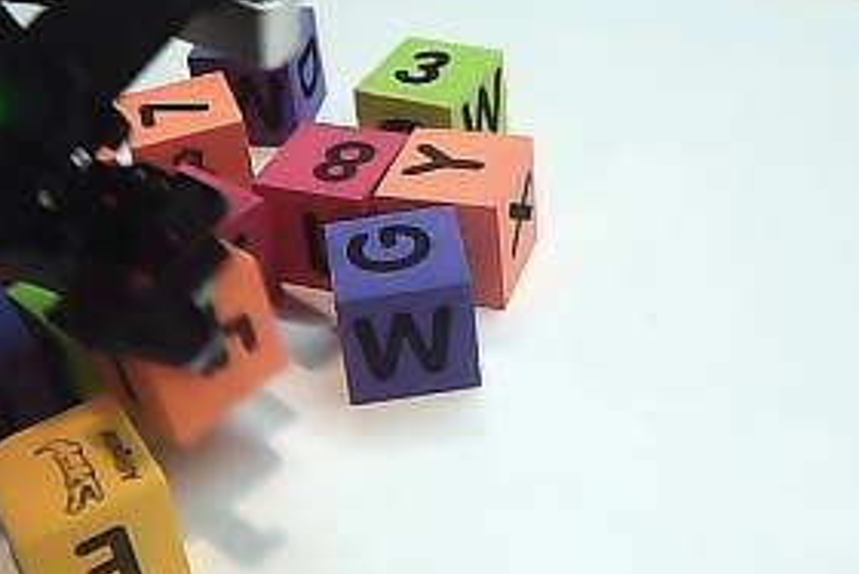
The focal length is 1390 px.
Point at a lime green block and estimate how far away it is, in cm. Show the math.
Position in the image: (443, 87)
Edges: (360, 81), (504, 86)
Size in the image = √((504 − 360)² + (86 − 81)²) = 144 px
Actual size ≈ 6.4 cm
Distance = focal length × actual size ÷ size in the image = 1390 × 6.4 ÷ 144 = 61.8 cm
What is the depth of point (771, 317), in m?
0.530
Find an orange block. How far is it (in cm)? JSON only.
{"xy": [170, 397], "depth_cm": 45.6}
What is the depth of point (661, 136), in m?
0.641
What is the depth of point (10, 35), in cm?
38.8
